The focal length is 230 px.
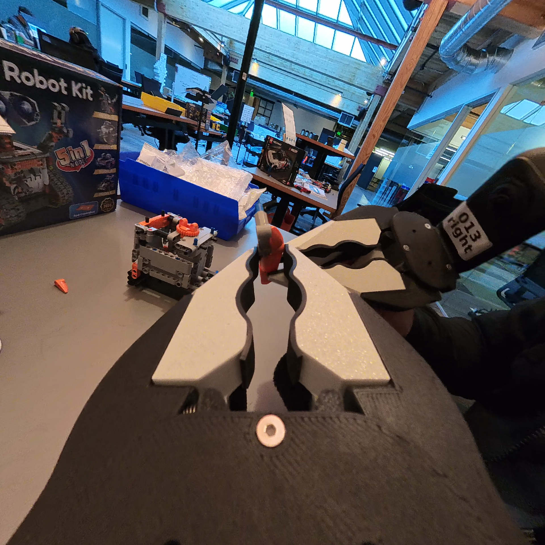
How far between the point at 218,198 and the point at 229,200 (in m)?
0.024

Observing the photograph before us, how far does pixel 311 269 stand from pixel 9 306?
0.330 m

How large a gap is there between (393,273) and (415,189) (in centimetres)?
508.1

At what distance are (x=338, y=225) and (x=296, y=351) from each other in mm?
130

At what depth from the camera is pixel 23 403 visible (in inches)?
7.25

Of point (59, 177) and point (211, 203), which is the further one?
point (211, 203)

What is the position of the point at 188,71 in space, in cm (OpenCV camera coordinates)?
(-150.4, -360.7, 410.1)

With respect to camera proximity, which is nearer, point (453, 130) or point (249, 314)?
point (249, 314)

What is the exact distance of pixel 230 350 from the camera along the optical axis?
0.071 meters

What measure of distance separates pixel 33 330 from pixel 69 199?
0.252 m

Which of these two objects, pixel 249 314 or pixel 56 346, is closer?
pixel 56 346

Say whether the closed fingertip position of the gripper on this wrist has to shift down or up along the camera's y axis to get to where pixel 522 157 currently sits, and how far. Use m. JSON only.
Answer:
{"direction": "up", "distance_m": 0.050}

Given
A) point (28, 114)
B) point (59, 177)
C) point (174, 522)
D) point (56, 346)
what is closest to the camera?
point (174, 522)

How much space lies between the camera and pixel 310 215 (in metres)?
3.672

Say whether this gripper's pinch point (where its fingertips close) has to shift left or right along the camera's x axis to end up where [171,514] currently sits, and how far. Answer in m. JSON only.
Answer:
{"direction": "left", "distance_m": 0.017}

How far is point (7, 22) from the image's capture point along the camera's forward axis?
3527mm

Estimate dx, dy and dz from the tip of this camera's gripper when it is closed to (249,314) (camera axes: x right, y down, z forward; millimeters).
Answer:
(-36, 81, 206)

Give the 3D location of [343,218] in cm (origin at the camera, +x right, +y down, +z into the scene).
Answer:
(5.6, -4.3, 18.2)

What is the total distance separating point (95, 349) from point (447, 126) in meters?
6.303

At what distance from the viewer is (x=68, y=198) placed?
0.379 m

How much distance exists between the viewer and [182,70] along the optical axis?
4.060m

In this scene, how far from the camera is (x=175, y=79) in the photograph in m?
4.188

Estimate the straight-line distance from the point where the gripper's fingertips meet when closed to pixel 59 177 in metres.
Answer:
0.404

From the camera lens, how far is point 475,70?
327.5 cm

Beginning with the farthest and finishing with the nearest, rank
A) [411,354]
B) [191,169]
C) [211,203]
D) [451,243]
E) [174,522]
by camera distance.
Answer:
[191,169] → [211,203] → [451,243] → [411,354] → [174,522]

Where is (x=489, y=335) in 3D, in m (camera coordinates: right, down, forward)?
(0.302, 0.088, 0.318)

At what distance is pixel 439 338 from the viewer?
305 millimetres
